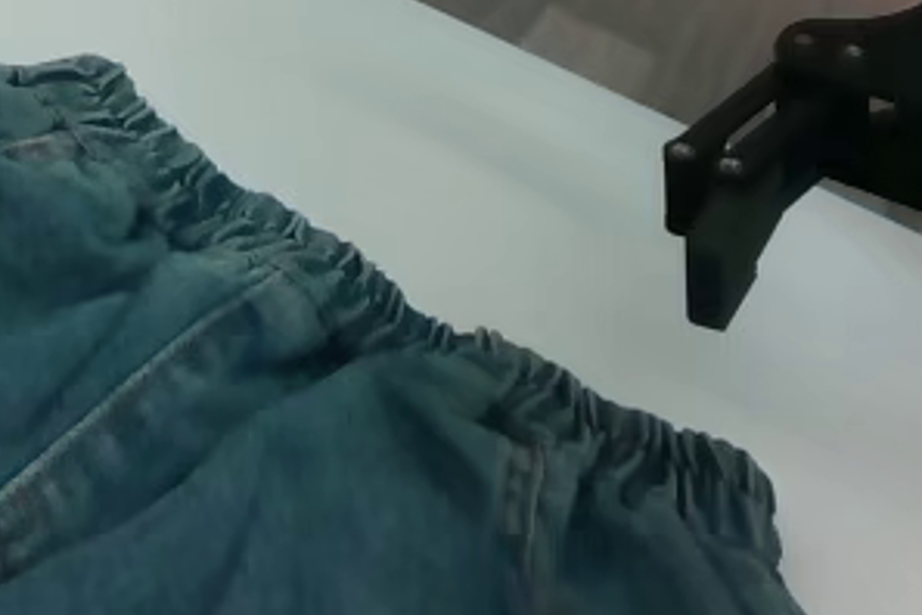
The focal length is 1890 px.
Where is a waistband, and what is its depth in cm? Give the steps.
Position in the image: (311, 259)
Edge pixels: (14, 72), (777, 543)
Size in the image = √((777 - 14)² + (543 - 72)²) = 897 px
Physical size ≈ 22.3 cm
Distance from the camera = focal length × physical size / size in the image = 1890 × 22.3 / 897 = 47.0 cm
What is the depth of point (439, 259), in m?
0.574
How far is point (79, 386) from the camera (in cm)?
38.7
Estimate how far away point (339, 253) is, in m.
0.479
